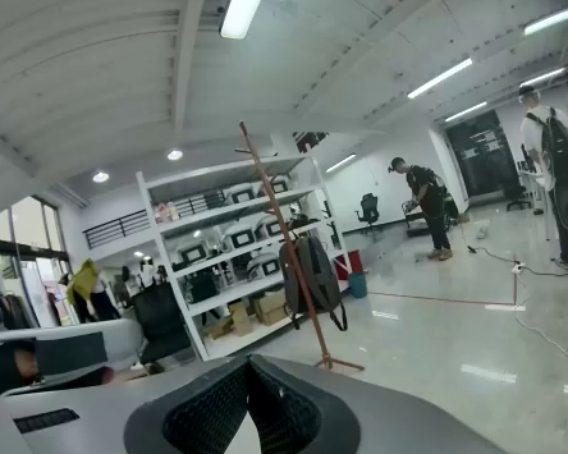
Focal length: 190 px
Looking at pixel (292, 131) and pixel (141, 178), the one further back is pixel (292, 131).
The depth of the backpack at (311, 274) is 1.02 m.
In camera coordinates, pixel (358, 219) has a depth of 5.56 m.
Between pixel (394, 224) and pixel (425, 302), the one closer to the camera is pixel (425, 302).
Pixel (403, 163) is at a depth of 2.75 m.
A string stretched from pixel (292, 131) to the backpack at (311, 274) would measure 2.82 m.
